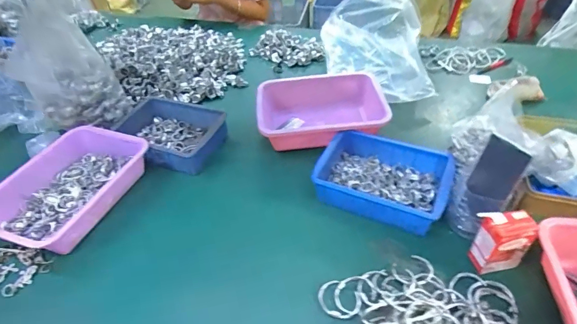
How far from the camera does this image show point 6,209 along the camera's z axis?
74.2cm

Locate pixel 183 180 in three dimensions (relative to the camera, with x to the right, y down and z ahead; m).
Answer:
(-0.242, 0.042, 0.823)

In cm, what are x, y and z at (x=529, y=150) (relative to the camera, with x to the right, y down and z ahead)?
(37.5, -1.8, 55.5)

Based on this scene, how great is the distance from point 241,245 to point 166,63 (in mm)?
606

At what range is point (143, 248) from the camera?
72.5 centimetres

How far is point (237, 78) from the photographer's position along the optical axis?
3.532 feet

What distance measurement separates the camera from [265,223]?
747 millimetres

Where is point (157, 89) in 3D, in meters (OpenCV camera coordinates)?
(-0.381, -0.213, 1.040)

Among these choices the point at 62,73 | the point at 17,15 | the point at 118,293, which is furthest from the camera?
the point at 17,15

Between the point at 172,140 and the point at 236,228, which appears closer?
the point at 236,228

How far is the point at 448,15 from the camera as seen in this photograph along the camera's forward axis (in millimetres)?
2528

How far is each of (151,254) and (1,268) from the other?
26.2cm

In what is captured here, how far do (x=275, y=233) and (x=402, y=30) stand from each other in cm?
70.0

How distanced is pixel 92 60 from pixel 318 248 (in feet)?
2.331

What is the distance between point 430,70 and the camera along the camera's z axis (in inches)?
42.25

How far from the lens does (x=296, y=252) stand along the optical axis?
72.5cm

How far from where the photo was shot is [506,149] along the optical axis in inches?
22.91

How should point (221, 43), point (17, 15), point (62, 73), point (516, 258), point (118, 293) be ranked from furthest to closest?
point (17, 15), point (221, 43), point (62, 73), point (118, 293), point (516, 258)

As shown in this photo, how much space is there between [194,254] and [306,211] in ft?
0.799

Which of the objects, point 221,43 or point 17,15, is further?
point 17,15

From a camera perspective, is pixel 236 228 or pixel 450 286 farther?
pixel 236 228

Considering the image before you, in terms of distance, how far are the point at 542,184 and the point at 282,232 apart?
52.1 centimetres

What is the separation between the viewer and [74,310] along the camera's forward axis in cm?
68.4
